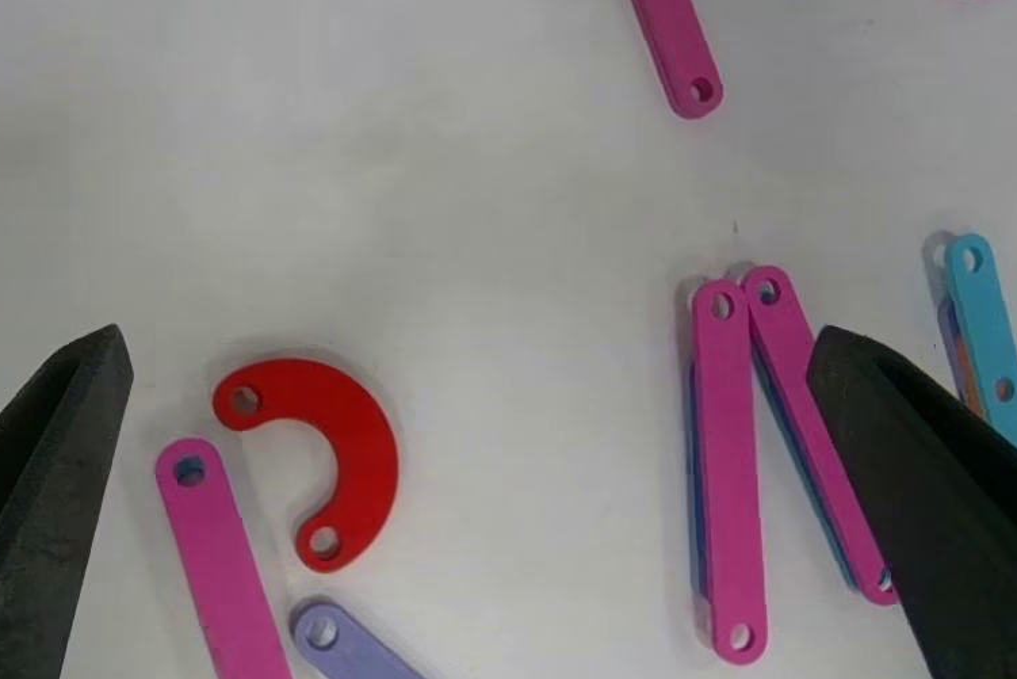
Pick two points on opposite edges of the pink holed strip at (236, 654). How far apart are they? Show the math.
True span ≈ 2.0 cm
Endpoints: (213, 662), (280, 640)
Span in the image = sqrt((280 - 213)^2 + (662 - 640)^2) = 71 px
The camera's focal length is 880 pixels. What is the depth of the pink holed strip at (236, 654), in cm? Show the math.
Distance from the camera = focal length * true span / span in the image = 880 * 2.0 / 71 = 24.8 cm
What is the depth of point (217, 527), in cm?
25.6
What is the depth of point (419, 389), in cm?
28.3
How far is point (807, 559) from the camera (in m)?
0.312
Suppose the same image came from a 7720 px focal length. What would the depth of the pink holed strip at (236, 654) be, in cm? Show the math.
Distance from the camera = focal length * true span / span in the image = 7720 * 2.0 / 71 = 217.5 cm
